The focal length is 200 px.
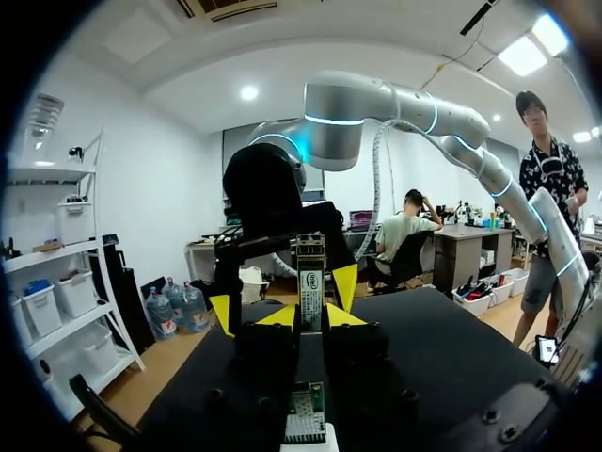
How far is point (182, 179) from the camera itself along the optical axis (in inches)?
91.71

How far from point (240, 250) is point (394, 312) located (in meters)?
0.456

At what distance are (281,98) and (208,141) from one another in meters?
1.600

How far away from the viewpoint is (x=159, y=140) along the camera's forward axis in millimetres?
1754

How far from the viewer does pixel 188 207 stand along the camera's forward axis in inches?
97.61

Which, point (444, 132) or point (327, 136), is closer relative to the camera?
point (327, 136)

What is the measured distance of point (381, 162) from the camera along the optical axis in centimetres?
281.9

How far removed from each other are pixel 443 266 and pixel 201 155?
3.670 m

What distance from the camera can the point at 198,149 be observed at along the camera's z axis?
264.1 cm

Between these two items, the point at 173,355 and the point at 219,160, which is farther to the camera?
the point at 219,160

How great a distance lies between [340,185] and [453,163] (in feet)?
8.451

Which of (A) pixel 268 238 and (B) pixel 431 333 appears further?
(B) pixel 431 333

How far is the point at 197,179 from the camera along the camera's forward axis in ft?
8.741

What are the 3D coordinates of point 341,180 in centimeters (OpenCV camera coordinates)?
(47.6, -75.5, 290.9)

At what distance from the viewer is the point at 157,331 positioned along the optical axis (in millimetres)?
1254

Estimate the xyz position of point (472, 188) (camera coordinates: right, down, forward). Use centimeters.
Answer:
(251.9, -64.3, 226.1)

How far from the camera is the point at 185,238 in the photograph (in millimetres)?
2387
